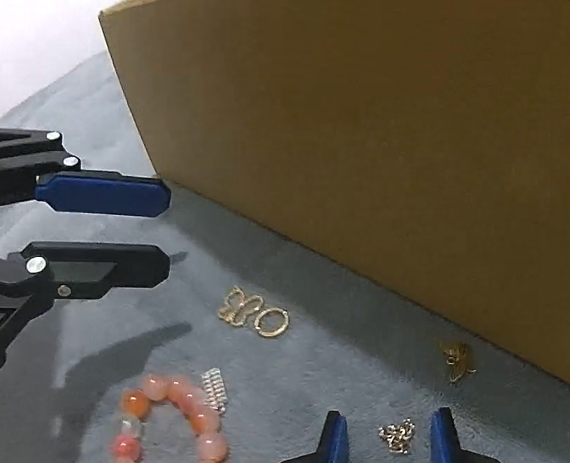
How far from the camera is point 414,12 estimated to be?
0.251 feet

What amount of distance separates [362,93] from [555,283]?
0.067 metres

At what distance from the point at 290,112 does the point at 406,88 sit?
0.045 m

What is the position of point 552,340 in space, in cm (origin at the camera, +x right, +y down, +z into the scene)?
(7.4, 2.9, 10.1)

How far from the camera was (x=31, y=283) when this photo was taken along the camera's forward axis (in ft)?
0.384

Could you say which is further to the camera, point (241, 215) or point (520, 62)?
point (241, 215)

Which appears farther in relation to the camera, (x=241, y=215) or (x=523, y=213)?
(x=241, y=215)

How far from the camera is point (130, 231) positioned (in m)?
0.227

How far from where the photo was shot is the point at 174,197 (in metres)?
0.236

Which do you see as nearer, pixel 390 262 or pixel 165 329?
pixel 390 262

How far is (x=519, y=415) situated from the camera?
0.355 ft

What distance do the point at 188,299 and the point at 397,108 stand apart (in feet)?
0.385

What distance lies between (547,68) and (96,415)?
174 millimetres

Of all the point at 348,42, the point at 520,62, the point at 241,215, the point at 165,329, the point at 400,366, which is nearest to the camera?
the point at 520,62

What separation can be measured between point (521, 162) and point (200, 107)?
0.414ft

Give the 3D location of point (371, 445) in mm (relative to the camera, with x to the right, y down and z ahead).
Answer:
(24, 64, 115)

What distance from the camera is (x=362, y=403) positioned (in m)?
0.125

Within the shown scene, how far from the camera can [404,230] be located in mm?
123

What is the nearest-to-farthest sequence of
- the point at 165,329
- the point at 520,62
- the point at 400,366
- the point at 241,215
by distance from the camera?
the point at 520,62 → the point at 400,366 → the point at 165,329 → the point at 241,215

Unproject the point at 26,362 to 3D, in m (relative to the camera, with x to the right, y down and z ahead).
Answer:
(-0.129, 0.052, 0.175)

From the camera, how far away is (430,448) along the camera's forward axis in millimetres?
109

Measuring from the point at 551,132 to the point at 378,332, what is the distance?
0.303 feet

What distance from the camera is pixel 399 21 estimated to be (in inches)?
3.17
